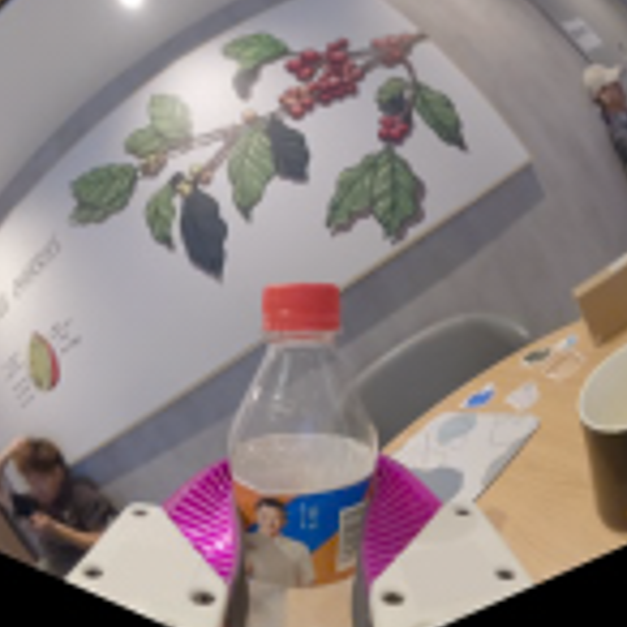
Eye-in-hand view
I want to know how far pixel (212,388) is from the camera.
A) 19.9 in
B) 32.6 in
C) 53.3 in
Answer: C
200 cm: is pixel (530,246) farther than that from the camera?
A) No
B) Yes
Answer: A
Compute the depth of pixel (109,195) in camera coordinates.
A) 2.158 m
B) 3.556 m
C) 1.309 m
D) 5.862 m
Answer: C
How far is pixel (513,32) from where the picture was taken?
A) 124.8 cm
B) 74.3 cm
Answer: A
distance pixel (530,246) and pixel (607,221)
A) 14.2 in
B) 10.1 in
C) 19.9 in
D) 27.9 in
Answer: C
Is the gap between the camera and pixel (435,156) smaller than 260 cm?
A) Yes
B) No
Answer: A
